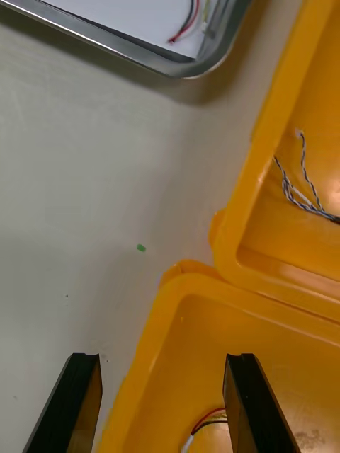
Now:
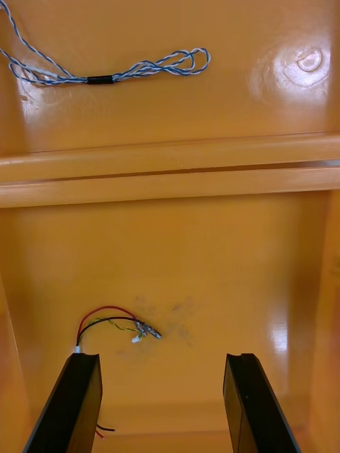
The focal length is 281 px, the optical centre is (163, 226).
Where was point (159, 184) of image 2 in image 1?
out of view
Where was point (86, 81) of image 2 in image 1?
[332, 219]
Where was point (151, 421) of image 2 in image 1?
out of view
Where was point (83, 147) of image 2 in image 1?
[297, 266]
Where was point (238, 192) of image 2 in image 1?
out of view
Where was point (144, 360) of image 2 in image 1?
out of view
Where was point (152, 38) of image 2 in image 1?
out of view
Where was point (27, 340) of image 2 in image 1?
[145, 409]
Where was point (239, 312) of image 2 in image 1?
out of view
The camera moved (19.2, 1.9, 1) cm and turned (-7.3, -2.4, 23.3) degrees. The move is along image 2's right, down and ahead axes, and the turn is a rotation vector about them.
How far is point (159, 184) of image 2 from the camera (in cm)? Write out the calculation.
In image 1: out of view, so can't triangulate
Estimated depth ≈ 17.5 cm
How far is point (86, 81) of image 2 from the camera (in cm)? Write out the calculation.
In image 1: (332, 219)
Lens distortion: small
With the camera's turn undone = (332, 219) rotated by (7.3, 2.4, -23.3) degrees = (328, 110)
Shift in x = 328 − 86 = 242 px
Pixels from centre = 328 − 163 = 165 px
Depth = (focal length × move right − pixels from centre × move ahead) ÷ shift = (281 × 19.2 − 165 × 1) ÷ 242 = (5395.2 − 165) ÷ 242 = 5230.2 ÷ 242 = 21.6 cm
